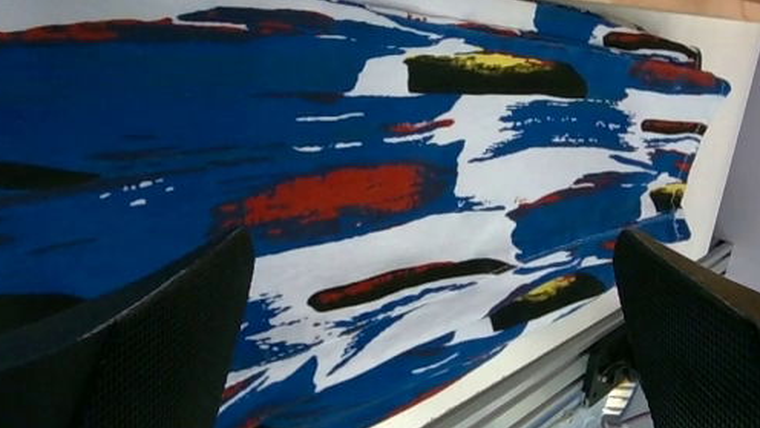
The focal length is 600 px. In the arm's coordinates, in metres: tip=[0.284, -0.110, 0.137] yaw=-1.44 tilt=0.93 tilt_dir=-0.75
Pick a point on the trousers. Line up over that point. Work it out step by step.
Trousers: pixel (261, 131)
Spot straight below the gripper: (214, 141)
Gap right in the picture ~ 0.019 m
Gap up in the picture ~ 0.000 m
Picture right, in the arm's axes = (cos(yaw), sin(yaw)) = (cos(-1.44), sin(-1.44)) = (0.130, -0.991)
Picture up, in the arm's axes = (-sin(yaw), cos(yaw)) = (0.991, 0.130)
Move = gap right * picture right + gap up * picture up = 0.019 * (0.130, -0.991) + 0.000 * (0.991, 0.130) = (0.002, -0.019) m
Goal = tip + move = (0.284, -0.110) + (0.002, -0.019) = (0.286, -0.129) m
Distance to move = sqrt(0.002**2 + (-0.019)**2) = 0.019 m
Lined up to begin with (within 0.02 m)? 0.019 < 0.02, so yes
